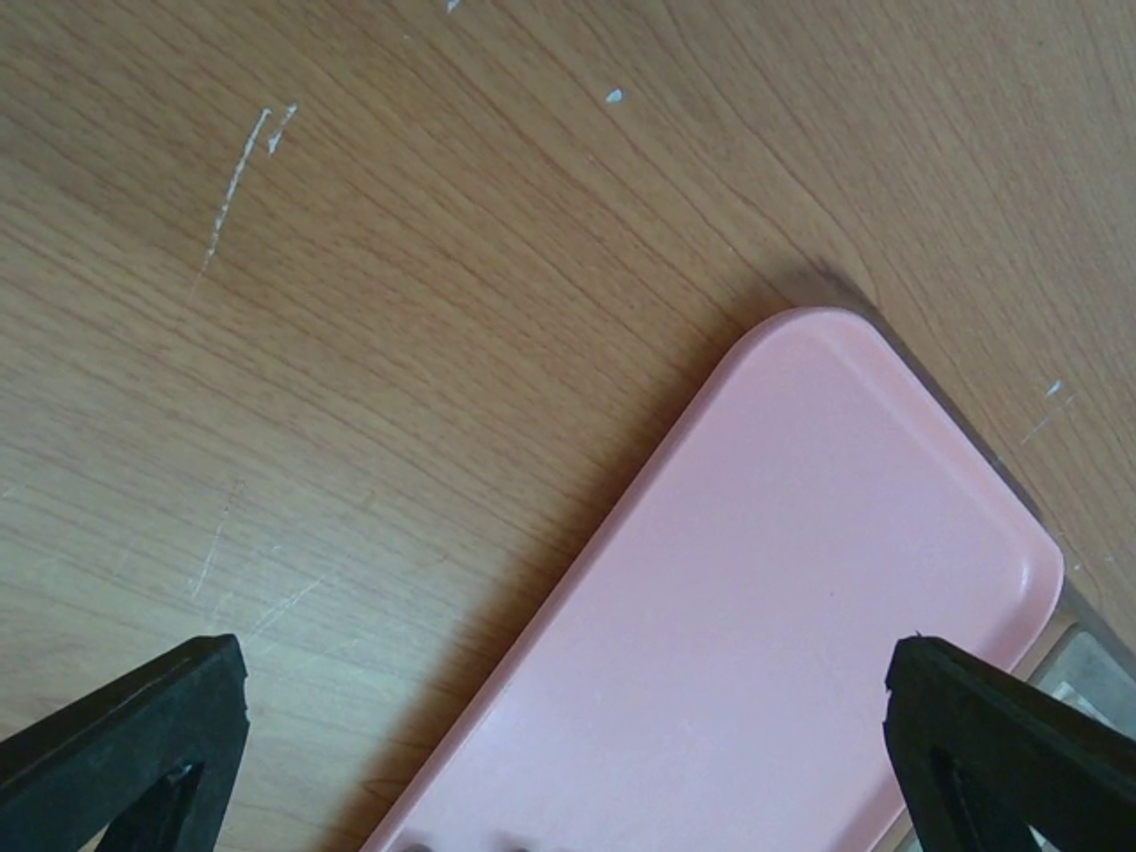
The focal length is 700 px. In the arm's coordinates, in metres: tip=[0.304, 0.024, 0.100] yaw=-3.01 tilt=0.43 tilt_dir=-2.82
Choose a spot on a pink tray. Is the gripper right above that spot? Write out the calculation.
Pink tray: pixel (687, 702)
Going straight down, the gripper lands at: (419, 456)
Error right in the image ≈ 0.084 m
Error up in the image ≈ -0.105 m
Image right, in the arm's axes = (cos(yaw), sin(yaw)) = (cos(-3.01), sin(-3.01)) = (-0.991, -0.131)
Image up, in the arm's axes = (-sin(yaw), cos(yaw)) = (0.131, -0.991)
Move = error right · image right + error up · image up = 0.084 · (-0.991, -0.131) + (-0.105) · (0.131, -0.991) = (-0.097, 0.093) m
Goal = tip + move = (0.304, 0.024) + (-0.097, 0.093) = (0.207, 0.117) m
Length of the move = √((-0.097)² + 0.093²) = 0.134 m
Lined up (within 0.02 m)? 0.134 ≥ 0.02, so no
